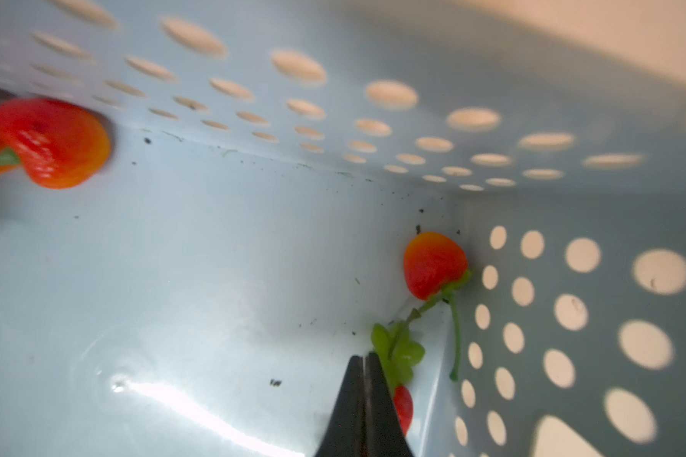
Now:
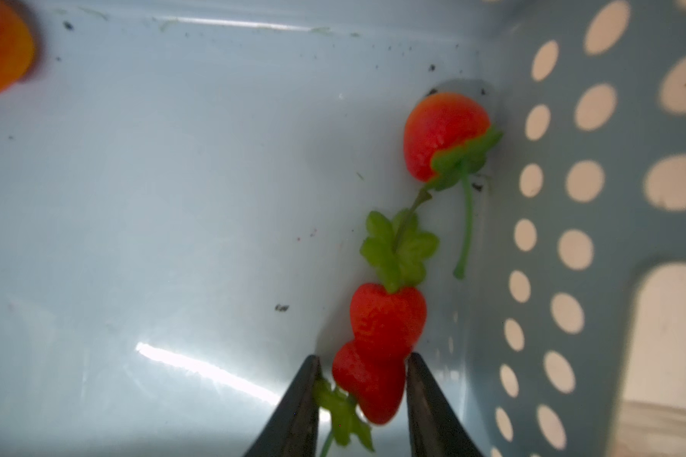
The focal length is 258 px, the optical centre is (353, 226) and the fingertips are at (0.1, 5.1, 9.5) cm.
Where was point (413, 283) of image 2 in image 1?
[402, 383]
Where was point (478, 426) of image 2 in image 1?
out of view
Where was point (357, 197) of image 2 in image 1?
[355, 297]
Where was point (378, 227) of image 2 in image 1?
[380, 338]
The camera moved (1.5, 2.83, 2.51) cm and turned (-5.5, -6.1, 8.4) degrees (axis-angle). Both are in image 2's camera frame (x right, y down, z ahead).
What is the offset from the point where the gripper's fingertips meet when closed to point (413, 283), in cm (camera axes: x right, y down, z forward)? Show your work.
In image 1: (402, 383)
Lens distortion: small, but non-square pixels can throw off triangulation
Estimated depth ≈ 9.1 cm
Right of the camera = (x - centre x) × depth / focal length = (413 - 353) × 9.1 / 258 = 2.1 cm
Down from the camera = (y - centre y) × depth / focal length = (283 - 226) × 9.1 / 258 = 2.0 cm
From the fingertips = (right, down, depth) - fingertips = (2.1, 2.0, 9.1) - (0.1, 5.1, 9.5) = (2.0, -3.1, -0.4) cm
Is that point where the fingertips would close? no
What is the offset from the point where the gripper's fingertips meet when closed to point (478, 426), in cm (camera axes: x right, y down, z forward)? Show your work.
In image 1: out of view, so can't triangulate
Estimated depth ≈ 9.6 cm
Right of the camera ≈ 4.7 cm
Down from the camera ≈ 7.0 cm
From the fingertips = (right, down, depth) - fingertips = (4.7, 7.0, 9.6) - (0.1, 5.1, 9.5) = (4.6, 1.9, 0.1) cm
Is that point where the fingertips would close? maybe
